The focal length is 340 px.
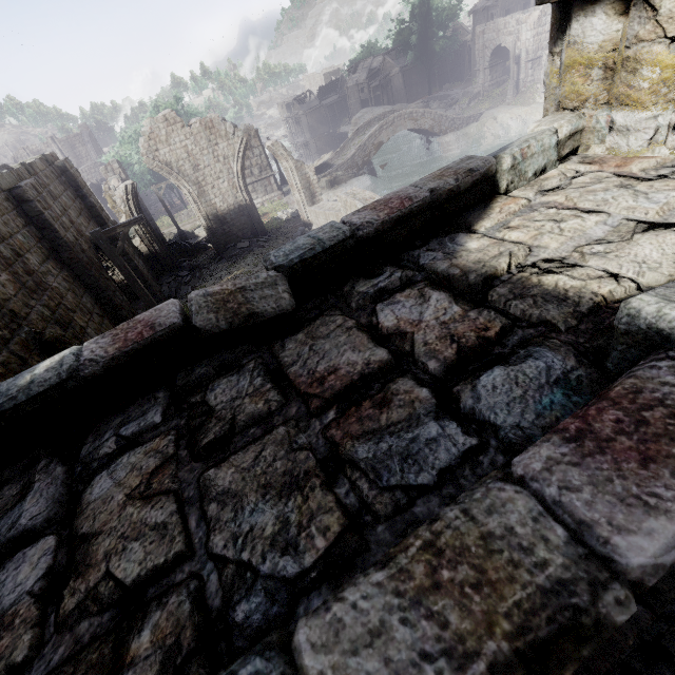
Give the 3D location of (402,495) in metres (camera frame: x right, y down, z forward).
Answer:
(0.20, 0.48, 1.04)

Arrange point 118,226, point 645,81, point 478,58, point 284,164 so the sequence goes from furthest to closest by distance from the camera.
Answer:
1. point 478,58
2. point 284,164
3. point 118,226
4. point 645,81

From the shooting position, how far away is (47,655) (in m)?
0.98

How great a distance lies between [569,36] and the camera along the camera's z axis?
2354 mm

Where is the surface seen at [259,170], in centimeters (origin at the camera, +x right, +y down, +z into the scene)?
(-671, -1447, 2922)

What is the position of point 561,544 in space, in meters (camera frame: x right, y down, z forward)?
(0.42, 0.39, 0.63)

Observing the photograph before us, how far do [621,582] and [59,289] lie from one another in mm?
11214

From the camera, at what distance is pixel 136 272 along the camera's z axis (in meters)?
15.7

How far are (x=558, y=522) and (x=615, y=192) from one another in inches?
86.5

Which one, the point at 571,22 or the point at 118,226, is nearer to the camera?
the point at 571,22

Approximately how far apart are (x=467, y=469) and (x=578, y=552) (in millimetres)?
427

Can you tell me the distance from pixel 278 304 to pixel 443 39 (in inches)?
2640

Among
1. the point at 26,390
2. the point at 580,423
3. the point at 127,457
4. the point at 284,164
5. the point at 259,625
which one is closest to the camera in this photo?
the point at 580,423

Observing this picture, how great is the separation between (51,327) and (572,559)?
960 cm

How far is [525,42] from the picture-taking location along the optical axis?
33469 millimetres

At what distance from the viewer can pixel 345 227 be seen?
2.06 metres

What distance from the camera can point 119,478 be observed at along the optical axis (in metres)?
1.41

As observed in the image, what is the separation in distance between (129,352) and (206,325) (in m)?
0.41

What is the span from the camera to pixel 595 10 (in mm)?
2125

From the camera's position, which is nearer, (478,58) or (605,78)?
(605,78)

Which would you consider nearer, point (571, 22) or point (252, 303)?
point (252, 303)

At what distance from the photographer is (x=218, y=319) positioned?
1819mm

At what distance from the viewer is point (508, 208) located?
7.34 ft
